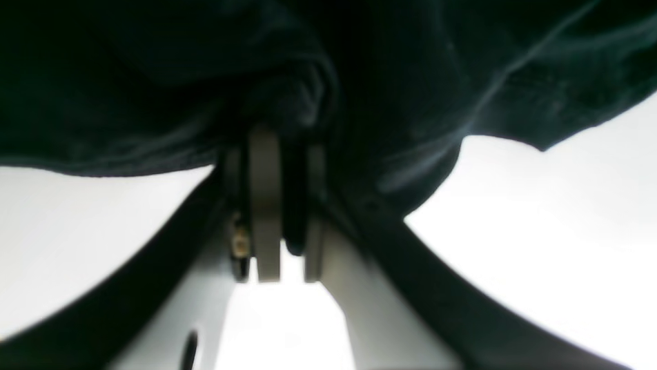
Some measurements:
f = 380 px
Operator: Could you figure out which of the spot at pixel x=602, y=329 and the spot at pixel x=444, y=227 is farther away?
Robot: The spot at pixel x=602, y=329
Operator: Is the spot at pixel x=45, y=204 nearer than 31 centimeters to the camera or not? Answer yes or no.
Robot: Yes
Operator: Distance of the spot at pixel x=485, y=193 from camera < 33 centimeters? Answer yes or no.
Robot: Yes
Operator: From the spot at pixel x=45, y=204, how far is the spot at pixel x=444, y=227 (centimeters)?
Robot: 17.0 centimeters
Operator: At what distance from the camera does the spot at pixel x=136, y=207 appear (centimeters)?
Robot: 14.1 centimeters
